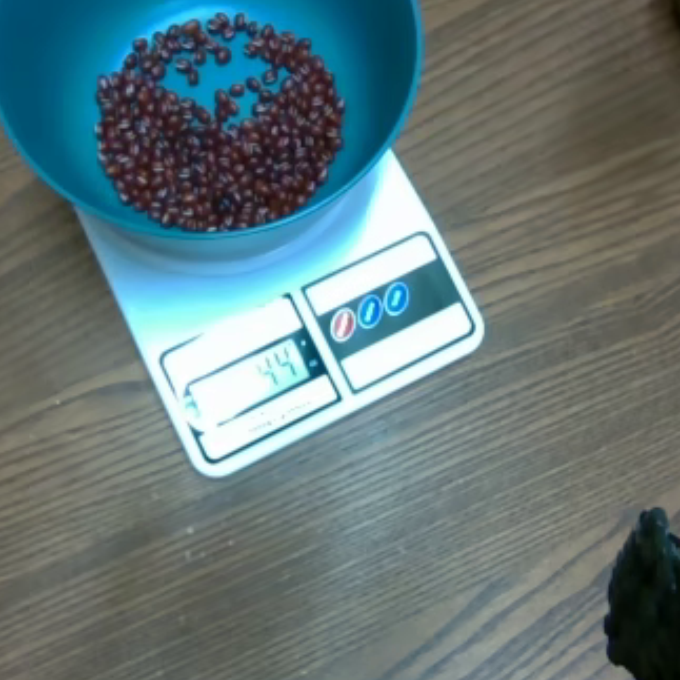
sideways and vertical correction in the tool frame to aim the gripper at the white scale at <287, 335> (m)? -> 0.007 m left; 0.075 m down
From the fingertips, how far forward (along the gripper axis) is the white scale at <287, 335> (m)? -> 0.212 m
